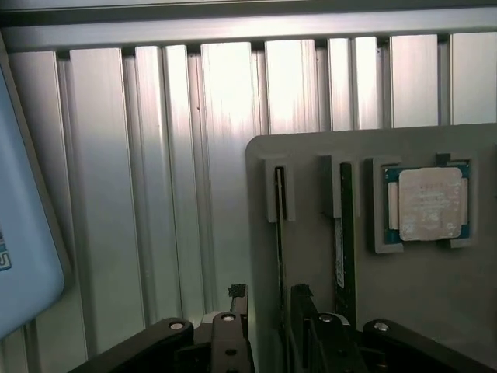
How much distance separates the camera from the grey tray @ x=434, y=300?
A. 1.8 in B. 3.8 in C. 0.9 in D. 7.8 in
D
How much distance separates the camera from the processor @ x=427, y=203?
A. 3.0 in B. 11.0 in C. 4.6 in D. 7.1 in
D
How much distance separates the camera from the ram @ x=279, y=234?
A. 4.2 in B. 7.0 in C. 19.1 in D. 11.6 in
B
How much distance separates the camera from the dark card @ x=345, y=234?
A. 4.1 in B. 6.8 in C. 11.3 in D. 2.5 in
B
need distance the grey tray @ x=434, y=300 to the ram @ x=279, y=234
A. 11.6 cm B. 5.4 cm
A
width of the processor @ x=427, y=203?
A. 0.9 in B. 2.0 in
B
